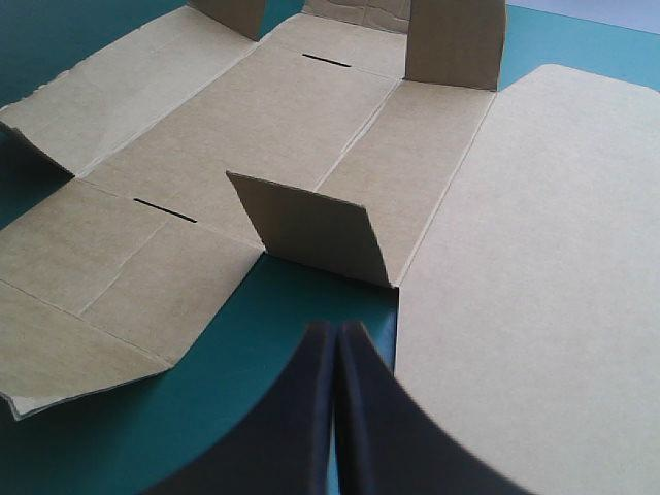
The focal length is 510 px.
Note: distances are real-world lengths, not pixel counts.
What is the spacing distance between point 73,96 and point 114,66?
6.4 centimetres

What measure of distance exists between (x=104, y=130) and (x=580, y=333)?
0.411 meters

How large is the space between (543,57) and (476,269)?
352 mm

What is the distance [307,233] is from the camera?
0.323m

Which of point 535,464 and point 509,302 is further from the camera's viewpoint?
point 509,302

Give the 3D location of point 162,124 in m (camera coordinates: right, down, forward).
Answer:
(-0.152, -0.091, 0.468)

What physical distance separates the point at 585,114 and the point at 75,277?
1.555 ft

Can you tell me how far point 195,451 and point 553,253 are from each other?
272 mm

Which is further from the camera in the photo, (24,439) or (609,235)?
(609,235)

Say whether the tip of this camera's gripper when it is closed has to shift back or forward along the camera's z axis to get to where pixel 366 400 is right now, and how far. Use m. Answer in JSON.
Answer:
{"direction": "back", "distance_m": 0.038}

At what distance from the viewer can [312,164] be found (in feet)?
1.428

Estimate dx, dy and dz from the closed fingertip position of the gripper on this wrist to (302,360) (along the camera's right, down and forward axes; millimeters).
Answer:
(-6, -6, -25)

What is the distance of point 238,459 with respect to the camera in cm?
6.6

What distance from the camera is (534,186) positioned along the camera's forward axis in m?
0.424

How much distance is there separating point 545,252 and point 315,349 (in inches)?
12.36

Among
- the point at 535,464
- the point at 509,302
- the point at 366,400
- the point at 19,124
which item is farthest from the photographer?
the point at 19,124

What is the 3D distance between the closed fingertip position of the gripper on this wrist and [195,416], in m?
0.187

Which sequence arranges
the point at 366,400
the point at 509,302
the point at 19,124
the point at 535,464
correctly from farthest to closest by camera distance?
the point at 19,124, the point at 509,302, the point at 535,464, the point at 366,400

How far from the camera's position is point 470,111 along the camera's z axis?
0.503 metres

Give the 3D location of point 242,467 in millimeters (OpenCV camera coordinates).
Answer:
(-11, 30, 64)

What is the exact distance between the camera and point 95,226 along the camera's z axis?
37.4cm

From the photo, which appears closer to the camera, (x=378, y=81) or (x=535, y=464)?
(x=535, y=464)

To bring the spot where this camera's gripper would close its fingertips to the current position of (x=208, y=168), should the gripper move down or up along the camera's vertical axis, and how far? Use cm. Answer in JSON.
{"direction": "up", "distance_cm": 7.8}

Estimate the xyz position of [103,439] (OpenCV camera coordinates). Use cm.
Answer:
(-11.7, 11.3, 26.8)

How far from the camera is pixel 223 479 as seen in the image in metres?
0.061

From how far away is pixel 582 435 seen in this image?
0.278 metres

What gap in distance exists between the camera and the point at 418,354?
30.9 cm
